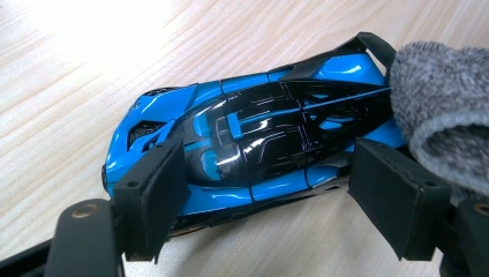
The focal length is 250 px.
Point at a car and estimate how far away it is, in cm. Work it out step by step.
Location: (269, 125)
Edge pixels: (237, 76), (273, 206)
Size in pixels = sqrt((273 - 237)**2 + (206 - 76)**2) = 135 px
Physical size ~ 6.5 cm
Depth = focal length * physical size / size in pixels = 250 * 6.5 / 135 = 12.0 cm
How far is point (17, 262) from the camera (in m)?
0.056
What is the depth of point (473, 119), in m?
0.089
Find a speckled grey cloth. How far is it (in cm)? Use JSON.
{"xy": [438, 73], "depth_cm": 10.3}
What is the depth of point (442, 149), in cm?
9.0
